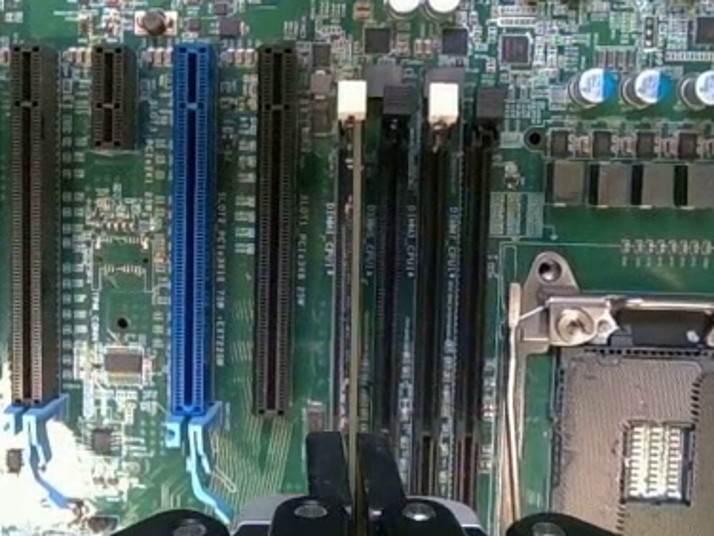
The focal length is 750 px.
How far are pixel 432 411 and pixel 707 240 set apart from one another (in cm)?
7.9

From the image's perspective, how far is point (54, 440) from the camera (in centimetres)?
19.3

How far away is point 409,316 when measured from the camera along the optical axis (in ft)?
0.619

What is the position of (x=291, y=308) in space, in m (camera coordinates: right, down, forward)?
(-0.017, 0.010, 0.189)

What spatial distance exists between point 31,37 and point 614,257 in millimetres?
156

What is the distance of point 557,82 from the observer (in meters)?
0.184

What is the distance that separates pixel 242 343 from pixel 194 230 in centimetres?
3.3

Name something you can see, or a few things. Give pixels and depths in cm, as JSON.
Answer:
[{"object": "white clip", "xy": [350, 103], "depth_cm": 16.7}, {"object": "empty processor socket", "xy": [663, 428], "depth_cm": 19.3}]

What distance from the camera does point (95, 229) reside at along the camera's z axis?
7.36 inches

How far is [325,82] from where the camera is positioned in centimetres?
18.3

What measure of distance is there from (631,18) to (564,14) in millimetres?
16

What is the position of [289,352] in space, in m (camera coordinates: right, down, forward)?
(-0.017, 0.021, 0.189)

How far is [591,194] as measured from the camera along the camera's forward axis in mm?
184

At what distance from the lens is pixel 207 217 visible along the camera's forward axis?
0.180 m

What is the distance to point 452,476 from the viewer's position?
0.193 m
